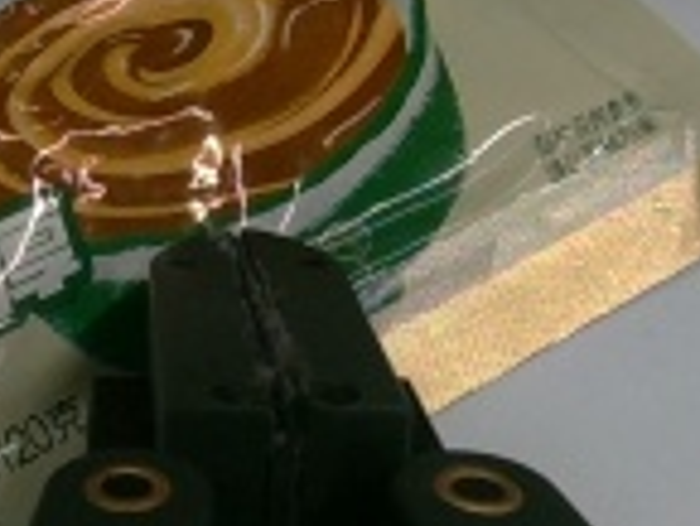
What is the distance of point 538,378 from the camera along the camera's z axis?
0.13 m

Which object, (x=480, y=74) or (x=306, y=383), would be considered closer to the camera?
(x=306, y=383)

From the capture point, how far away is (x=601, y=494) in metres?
0.12

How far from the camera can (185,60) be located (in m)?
0.12

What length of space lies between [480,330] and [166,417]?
0.184ft

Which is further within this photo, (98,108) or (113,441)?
(98,108)

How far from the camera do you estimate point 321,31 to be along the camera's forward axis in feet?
0.41

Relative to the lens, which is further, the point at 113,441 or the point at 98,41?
the point at 98,41

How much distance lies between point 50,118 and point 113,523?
0.195ft

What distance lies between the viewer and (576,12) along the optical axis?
143mm

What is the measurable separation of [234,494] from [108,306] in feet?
0.11

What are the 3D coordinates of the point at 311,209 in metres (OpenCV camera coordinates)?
(-0.005, -0.006, 0.115)

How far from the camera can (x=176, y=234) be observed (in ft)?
0.35

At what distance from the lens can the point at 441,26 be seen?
13.2cm

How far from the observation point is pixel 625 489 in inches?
4.80

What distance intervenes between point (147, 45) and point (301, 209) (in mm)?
26

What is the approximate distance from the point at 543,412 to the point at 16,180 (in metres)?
0.07

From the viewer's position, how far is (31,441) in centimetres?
9.8

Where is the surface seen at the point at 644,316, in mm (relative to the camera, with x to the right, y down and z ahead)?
(34, 6, 134)

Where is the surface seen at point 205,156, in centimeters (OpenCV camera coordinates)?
(-1.6, -1.2, 11.3)
